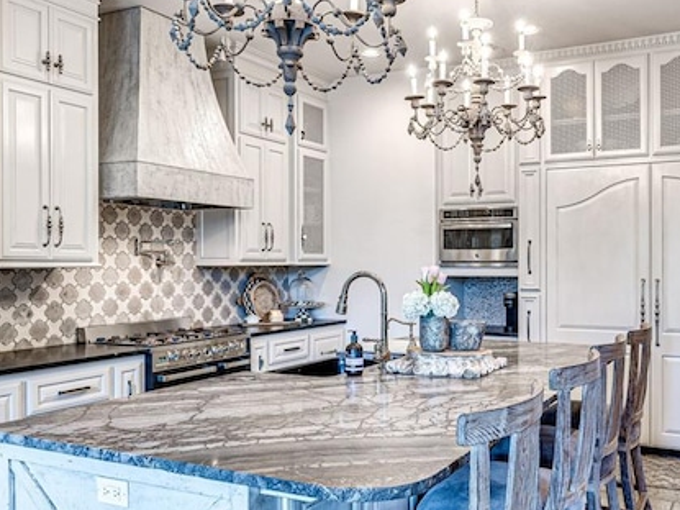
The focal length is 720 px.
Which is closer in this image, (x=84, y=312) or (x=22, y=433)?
(x=22, y=433)

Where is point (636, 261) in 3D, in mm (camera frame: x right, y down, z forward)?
(1995, 43, 4736)

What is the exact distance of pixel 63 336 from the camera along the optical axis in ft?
13.8

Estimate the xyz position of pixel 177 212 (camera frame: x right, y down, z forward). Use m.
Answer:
(-1.10, -0.28, 5.02)

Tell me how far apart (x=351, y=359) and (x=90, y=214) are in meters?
1.89

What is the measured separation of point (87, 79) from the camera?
3949 millimetres

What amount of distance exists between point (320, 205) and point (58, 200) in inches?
95.9

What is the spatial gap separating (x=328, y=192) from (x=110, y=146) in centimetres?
215

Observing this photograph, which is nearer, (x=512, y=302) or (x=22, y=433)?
(x=22, y=433)

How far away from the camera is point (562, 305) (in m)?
4.97

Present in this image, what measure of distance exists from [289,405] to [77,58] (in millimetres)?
2563

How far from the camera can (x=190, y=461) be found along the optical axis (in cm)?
160

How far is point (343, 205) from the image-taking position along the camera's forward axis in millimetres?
5882

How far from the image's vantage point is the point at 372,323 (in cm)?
577

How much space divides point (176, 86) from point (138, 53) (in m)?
0.28

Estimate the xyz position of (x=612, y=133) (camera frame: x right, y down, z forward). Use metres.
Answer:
(1.85, -0.82, 4.83)

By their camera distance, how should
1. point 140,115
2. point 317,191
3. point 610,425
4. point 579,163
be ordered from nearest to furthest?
1. point 610,425
2. point 140,115
3. point 579,163
4. point 317,191

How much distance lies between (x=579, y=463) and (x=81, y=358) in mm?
2467

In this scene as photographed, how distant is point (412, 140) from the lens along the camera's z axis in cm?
557

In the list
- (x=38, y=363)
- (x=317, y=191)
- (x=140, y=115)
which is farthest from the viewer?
(x=317, y=191)

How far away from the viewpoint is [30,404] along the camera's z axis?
3354 millimetres

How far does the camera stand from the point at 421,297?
2941 mm
